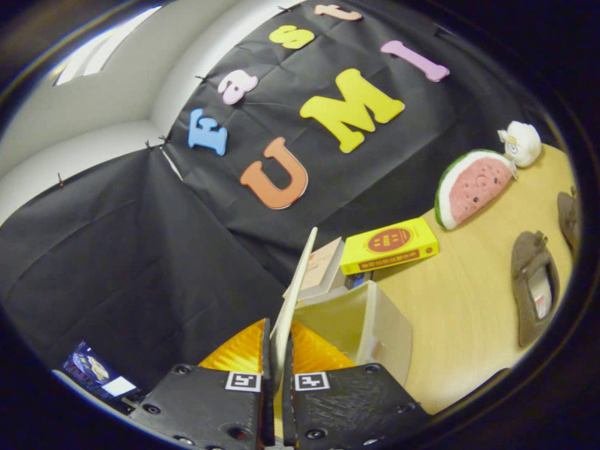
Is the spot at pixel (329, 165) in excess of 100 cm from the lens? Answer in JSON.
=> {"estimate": false}
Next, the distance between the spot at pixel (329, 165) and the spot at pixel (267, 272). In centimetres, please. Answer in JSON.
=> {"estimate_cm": 75.7}
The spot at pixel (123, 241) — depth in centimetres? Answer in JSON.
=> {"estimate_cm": 73.5}
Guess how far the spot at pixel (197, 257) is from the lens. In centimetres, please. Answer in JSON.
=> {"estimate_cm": 96.3}
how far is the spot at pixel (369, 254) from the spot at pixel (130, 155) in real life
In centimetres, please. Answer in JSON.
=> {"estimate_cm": 154.0}
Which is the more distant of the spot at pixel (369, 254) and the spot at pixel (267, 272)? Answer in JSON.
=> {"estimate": "spot at pixel (267, 272)"}
